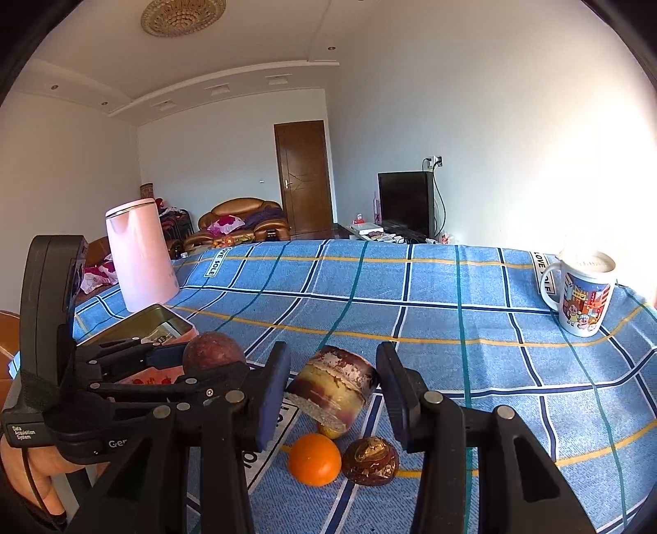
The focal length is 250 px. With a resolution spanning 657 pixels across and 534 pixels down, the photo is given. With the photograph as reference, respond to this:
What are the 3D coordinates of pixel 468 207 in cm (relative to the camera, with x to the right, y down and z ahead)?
(82.2, -45.3, 130.9)

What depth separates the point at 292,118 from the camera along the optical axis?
3.704 m

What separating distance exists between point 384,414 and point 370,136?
2859 millimetres

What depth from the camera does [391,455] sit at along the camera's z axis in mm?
132

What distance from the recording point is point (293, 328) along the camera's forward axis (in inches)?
12.47

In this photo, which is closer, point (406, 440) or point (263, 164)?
point (406, 440)

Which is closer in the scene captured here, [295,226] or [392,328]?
[392,328]

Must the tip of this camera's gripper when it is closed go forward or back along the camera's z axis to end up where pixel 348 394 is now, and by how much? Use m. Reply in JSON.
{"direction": "back", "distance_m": 0.035}

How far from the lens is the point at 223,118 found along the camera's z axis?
3365mm

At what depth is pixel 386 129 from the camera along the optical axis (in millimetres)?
2038

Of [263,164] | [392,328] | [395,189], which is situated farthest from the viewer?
[263,164]

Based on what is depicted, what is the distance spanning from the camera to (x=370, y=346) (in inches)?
10.65

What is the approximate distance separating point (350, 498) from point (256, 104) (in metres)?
4.808

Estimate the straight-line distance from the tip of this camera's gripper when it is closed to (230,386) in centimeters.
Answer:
7.2

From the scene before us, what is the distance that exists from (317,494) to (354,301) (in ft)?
0.874

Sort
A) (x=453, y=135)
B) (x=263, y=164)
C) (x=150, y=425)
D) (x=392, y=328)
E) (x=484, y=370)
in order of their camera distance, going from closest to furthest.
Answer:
(x=150, y=425) < (x=484, y=370) < (x=392, y=328) < (x=453, y=135) < (x=263, y=164)

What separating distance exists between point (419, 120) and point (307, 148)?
2978mm

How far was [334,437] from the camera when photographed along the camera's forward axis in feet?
0.522

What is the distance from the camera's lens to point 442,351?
0.243 m

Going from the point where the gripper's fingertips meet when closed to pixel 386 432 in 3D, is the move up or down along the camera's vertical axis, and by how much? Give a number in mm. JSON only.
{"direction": "down", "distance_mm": 77}

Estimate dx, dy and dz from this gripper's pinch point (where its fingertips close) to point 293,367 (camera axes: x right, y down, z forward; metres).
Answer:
(-0.041, 0.051, 0.119)

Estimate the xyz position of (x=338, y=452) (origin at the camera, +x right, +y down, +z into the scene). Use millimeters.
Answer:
(4, 107, 134)

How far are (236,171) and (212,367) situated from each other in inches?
173.89

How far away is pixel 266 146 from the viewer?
378.0cm

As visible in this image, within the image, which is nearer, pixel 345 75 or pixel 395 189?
pixel 395 189

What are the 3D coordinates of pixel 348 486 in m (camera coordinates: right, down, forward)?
(0.011, 0.135, 0.127)

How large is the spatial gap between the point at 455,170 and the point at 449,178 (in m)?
0.096
